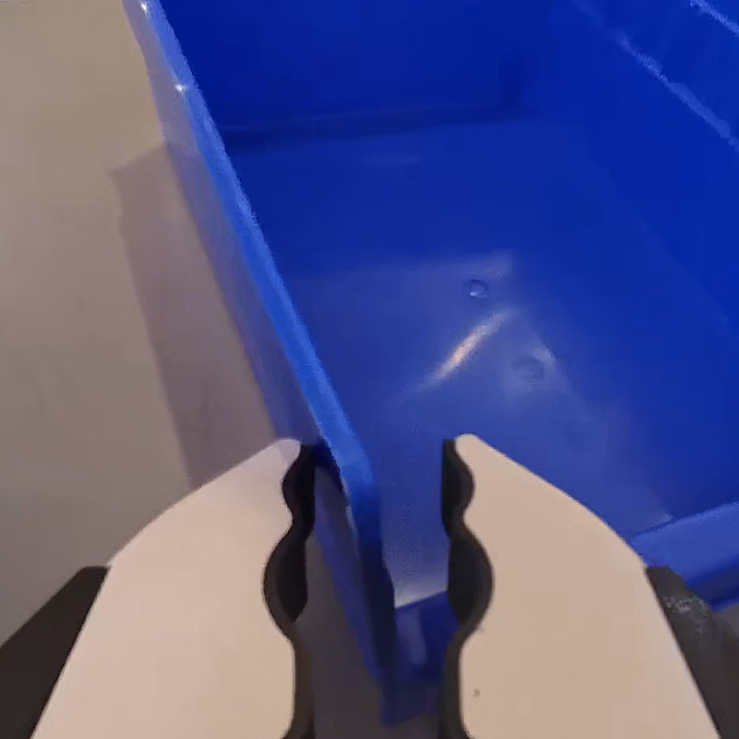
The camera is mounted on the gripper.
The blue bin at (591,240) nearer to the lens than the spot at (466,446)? no
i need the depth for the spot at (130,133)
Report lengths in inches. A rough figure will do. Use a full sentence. The estimated depth of the spot at (130,133) from the camera is 14 inches.
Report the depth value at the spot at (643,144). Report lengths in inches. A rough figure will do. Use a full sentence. The range from the camera to the spot at (643,144) is 13 inches.
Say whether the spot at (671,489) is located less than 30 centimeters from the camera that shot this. yes
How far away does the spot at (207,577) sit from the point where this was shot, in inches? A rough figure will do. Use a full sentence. In this image, the depth of the spot at (207,577) is roughly 3 inches.
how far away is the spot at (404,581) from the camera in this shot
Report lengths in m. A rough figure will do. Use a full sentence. Looking through the camera, the spot at (404,581) is about 0.19 meters away.
